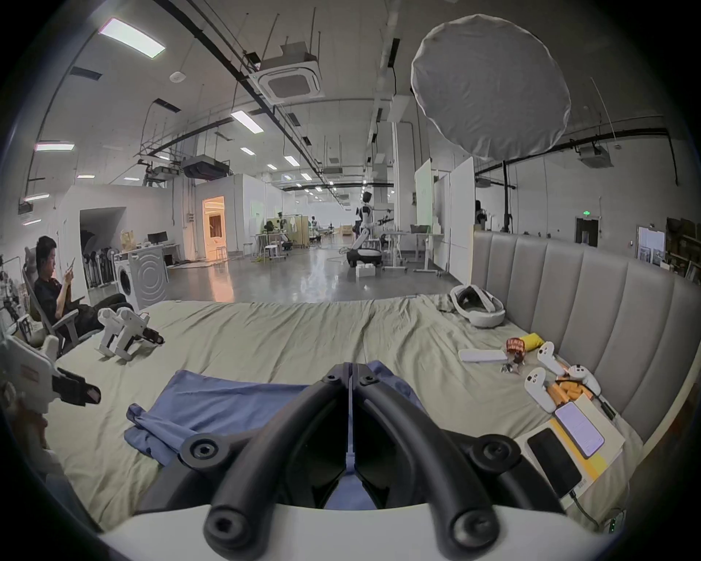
The camera depth at pixel column 355, row 324 is 78 centimeters.
Looking through the camera, pixel column 292, row 336 is about 69 centimeters away.
Pixel column 243, row 218 appears at a camera distance of 607 centimeters.
Depth comparison of pixel column 452, row 274 and pixel column 338, row 131: the farther is pixel column 338, row 131.
The 3D distance between pixel column 452, row 274 and pixel column 243, row 218 comes to 627 centimeters.
